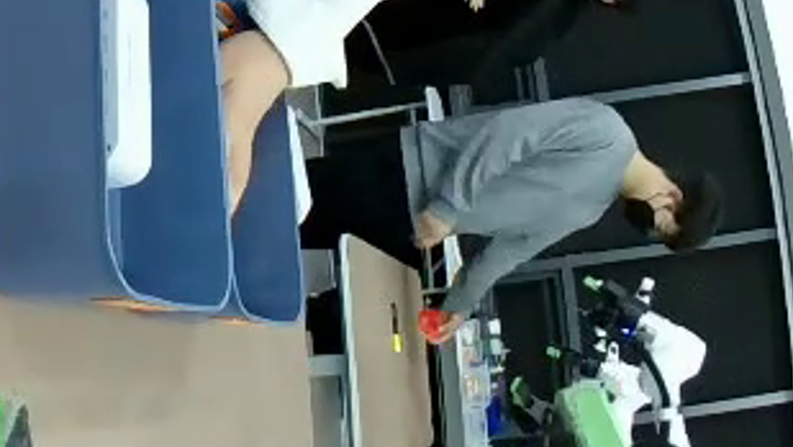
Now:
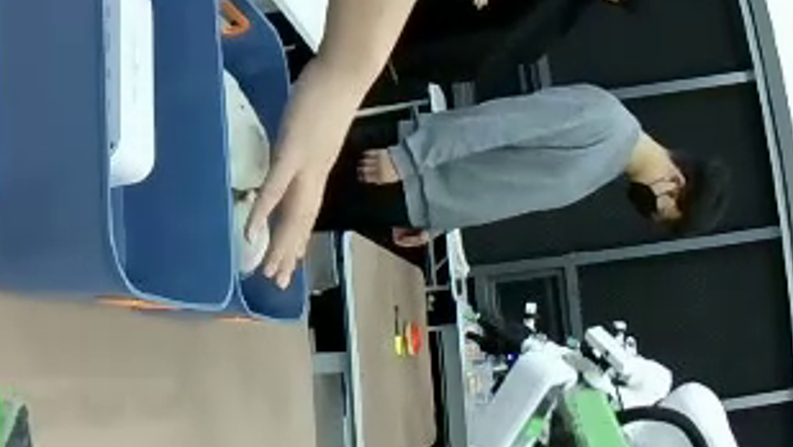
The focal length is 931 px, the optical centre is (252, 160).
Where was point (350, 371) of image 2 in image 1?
[347, 373]
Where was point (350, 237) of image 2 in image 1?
[347, 239]
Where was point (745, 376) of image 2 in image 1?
[743, 377]
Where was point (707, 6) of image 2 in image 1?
[703, 8]
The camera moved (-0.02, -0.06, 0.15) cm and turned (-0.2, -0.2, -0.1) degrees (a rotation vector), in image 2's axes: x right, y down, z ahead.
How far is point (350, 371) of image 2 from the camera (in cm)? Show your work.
Same point in image 1: (347, 373)
Lens distortion: small
With the camera's turn undone = (347, 373) rotated by (0.2, 0.2, 0.1) degrees = (350, 370)
Disparity in y = 370 - 371 = -1 px, too small to triangulate
Depth by eye: about 208.9 cm
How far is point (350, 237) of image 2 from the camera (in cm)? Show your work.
Same point in image 1: (347, 239)
Lens distortion: small
With the camera's turn undone = (347, 239) rotated by (0.2, 0.2, 0.1) degrees = (350, 236)
Disparity in y = 236 - 237 = -1 px, too small to triangulate
Depth by eye: about 219.6 cm
